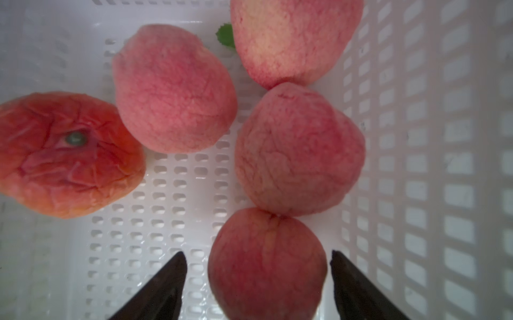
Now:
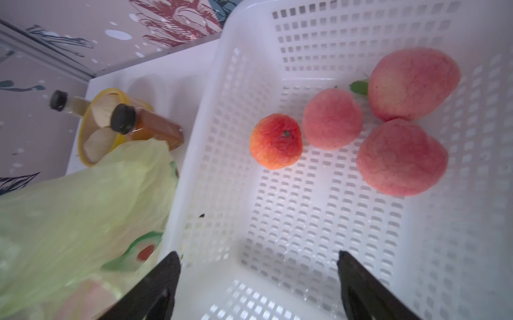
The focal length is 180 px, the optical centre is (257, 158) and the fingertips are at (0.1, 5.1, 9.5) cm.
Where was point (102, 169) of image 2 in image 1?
out of view
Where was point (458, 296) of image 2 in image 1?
out of view
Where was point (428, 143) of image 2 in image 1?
[338, 127]
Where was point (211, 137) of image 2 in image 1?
out of view
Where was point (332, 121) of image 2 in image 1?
[156, 99]
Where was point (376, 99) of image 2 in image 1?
[245, 46]
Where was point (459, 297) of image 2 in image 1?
out of view
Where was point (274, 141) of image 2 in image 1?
[29, 165]
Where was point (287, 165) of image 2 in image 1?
[113, 198]
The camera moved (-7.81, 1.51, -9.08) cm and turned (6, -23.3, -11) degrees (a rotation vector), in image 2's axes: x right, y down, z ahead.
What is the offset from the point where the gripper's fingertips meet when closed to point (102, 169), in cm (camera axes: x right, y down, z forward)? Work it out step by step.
Same point in image 1: out of view, so can't triangulate
Estimated depth ≈ 16.7 cm
Right of the camera = (x − centre x) × depth ÷ focal length = (102 − 257) × 16.7 ÷ 180 = -14.4 cm
Down from the camera = (y − centre y) × depth ÷ focal length = (169 − 158) × 16.7 ÷ 180 = 1.0 cm
Offset = (right, down, depth) − fingertips = (-14.4, 1.0, 16.7) − (0.1, 5.1, 9.5) = (-14.5, -4.1, 7.2) cm
Between the fingers? no
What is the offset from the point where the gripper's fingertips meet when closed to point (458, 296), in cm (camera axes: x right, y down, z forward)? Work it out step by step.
Same point in image 1: out of view, so can't triangulate
Estimated depth ≈ 13.1 cm
Right of the camera ≈ 14.6 cm
Down from the camera ≈ 9.5 cm
Offset = (right, down, depth) − fingertips = (14.6, 9.5, 13.1) − (0.1, 5.1, 9.5) = (14.5, 4.4, 3.6) cm
Between the fingers? no
